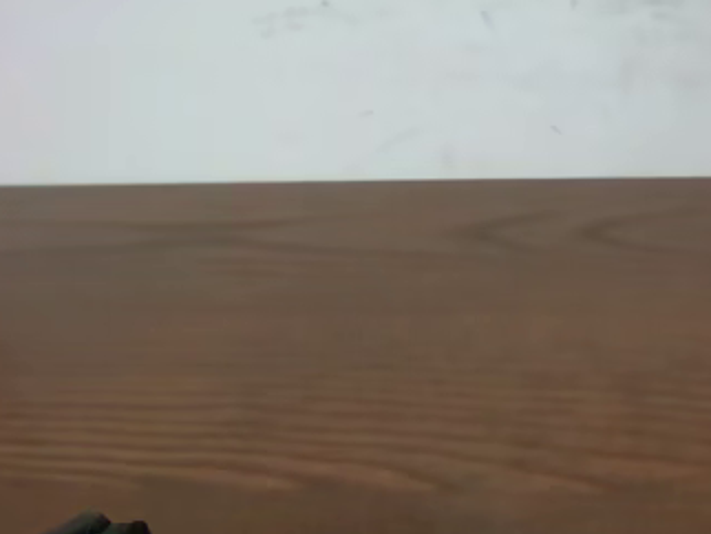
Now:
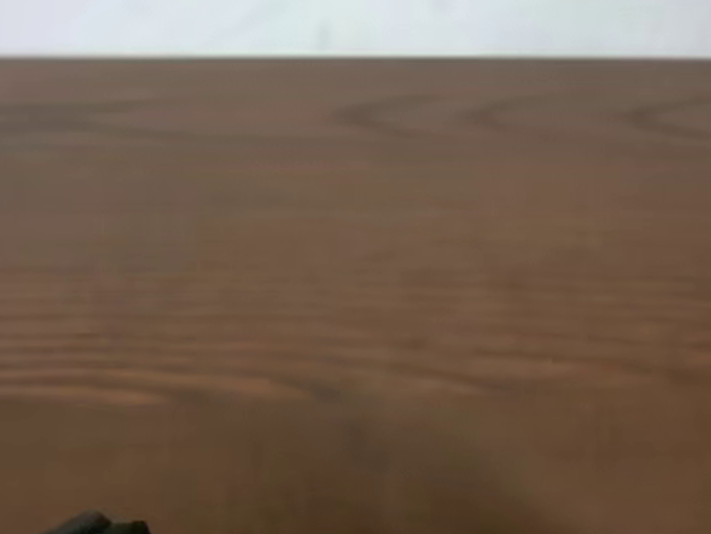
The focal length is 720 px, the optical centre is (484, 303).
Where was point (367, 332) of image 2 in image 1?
[489, 429]
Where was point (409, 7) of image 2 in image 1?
[529, 135]
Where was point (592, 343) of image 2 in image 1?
out of view
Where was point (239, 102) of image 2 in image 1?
[373, 220]
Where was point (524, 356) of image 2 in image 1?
[644, 457]
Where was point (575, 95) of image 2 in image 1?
[687, 212]
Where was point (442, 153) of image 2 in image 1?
[560, 265]
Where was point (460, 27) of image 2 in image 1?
[575, 152]
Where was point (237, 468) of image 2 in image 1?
out of view
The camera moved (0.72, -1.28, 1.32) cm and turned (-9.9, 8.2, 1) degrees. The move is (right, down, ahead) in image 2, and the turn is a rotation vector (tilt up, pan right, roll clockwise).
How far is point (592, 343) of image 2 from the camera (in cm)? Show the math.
Same point in image 1: out of view, so can't triangulate
Depth: about 34.2 cm
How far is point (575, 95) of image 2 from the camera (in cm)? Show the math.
Same point in image 1: (687, 212)
Lens distortion: small
Corrected for the turn = (687, 212) rotated by (9.9, -8.2, -1) degrees = (582, 83)
Disparity in y = 83 - 95 = -12 px
Pixels from centre = 83 - 303 = -220 px
Depth = (focal length * move down - pixels from centre * move ahead) / disparity = (720 * (-1.28) - (-220) * 1.32) / (-12) = (-921.6 - (-290.4)) / (-12) = -631.2 / (-12) = 52.6 cm
